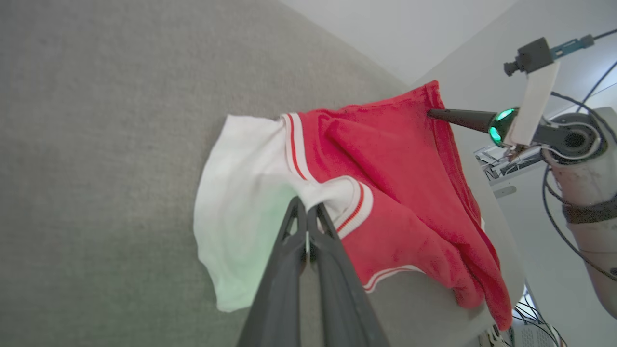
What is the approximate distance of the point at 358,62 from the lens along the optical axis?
35.8 centimetres

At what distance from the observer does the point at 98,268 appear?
0.112 metres

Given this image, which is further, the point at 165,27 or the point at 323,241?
the point at 165,27

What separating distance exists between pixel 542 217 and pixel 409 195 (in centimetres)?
130.0

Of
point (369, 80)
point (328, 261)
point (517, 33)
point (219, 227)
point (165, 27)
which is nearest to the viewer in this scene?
point (328, 261)

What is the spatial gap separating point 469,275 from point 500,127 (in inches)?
7.02

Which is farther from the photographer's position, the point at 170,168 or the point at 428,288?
the point at 428,288

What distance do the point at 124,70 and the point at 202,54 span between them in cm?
6.0

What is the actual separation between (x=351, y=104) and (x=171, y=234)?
0.750ft

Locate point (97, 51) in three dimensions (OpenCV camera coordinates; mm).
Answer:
(-136, -74, 149)

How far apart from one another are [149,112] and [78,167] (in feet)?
0.164

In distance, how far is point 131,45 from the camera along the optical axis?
0.163 m

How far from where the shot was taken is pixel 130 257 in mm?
121

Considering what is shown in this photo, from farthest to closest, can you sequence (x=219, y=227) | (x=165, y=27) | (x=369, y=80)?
(x=369, y=80)
(x=165, y=27)
(x=219, y=227)

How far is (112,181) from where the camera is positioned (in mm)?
127

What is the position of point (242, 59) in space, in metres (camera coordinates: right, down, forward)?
(-0.059, -0.097, 0.217)

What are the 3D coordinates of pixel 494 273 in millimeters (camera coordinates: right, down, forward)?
(225, 130, 277)

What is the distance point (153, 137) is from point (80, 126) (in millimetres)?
36

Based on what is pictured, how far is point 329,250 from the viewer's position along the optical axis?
73mm

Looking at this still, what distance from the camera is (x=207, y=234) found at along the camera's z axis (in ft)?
0.459

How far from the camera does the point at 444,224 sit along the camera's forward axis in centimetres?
27.4

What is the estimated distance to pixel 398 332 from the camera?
8.31 inches
